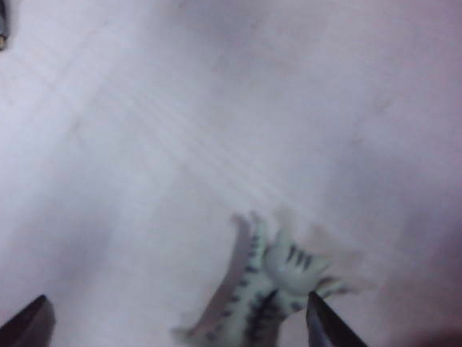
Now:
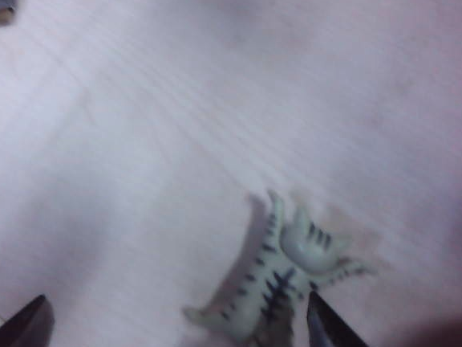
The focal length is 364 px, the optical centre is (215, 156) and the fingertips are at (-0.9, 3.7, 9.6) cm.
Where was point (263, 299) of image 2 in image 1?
[247, 319]
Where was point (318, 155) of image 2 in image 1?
[299, 175]
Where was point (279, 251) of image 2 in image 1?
[262, 272]
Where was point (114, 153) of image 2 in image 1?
[105, 175]
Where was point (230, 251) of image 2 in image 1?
[217, 271]
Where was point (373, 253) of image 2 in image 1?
[354, 272]
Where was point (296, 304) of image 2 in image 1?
[279, 324]
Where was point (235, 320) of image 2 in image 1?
[221, 340]
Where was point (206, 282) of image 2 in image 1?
[193, 303]
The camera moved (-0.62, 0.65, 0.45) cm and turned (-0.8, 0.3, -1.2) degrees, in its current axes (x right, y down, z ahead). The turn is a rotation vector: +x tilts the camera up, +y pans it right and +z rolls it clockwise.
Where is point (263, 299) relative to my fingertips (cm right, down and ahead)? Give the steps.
Match in image 1: (247, 319)
Lens distortion: small
Corrected for the turn = (247, 319) rotated by (0.8, -0.3, 1.2) degrees = (242, 313)
Shift in x = 242 − 263 = -21 px
Pixels from centre = 242 − 215 = 27 px
Depth = (focal length × move right − pixels from centre × move ahead) / shift = (364 × (-0.62) − 27 × 0.45) / (-21) = (-225.68 − 12.15) / (-21) = -237.83 / (-21) = 11.3 cm
Right of the camera = (x − centre x) × depth / focal length = (263 − 215) × 11.3 / 364 = 1.5 cm
Down from the camera = (y − centre y) × depth / focal length = (299 − 156) × 11.3 / 364 = 4.4 cm
Offset = (right, down, depth) − fingertips = (1.5, 4.4, 11.3) − (-0.9, 3.7, 9.6) = (2.4, 0.7, 1.7) cm
Between the fingers? maybe
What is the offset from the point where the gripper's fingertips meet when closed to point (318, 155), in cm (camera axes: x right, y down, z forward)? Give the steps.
Match in image 1: (299, 175)
Lens distortion: small
Corrected for the turn = (299, 175) rotated by (0.8, -0.3, 1.2) degrees = (297, 172)
Shift in x = 297 − 318 = -21 px
Pixels from centre = 297 − 215 = 82 px
Depth = (focal length × move right − pixels from centre × move ahead) / shift = (364 × (-0.62) − 82 × 0.45) / (-21) = (-225.68 − 36.9) / (-21) = -262.58 / (-21) = 12.5 cm
Right of the camera = (x − centre x) × depth / focal length = (318 − 215) × 12.5 / 364 = 3.5 cm
Down from the camera = (y − centre y) × depth / focal length = (155 − 156) × 12.5 / 364 = 0.0 cm
Offset = (right, down, depth) − fingertips = (3.5, 0.0, 12.5) − (-0.9, 3.7, 9.6) = (4.4, -3.7, 2.9) cm
Between the fingers? no
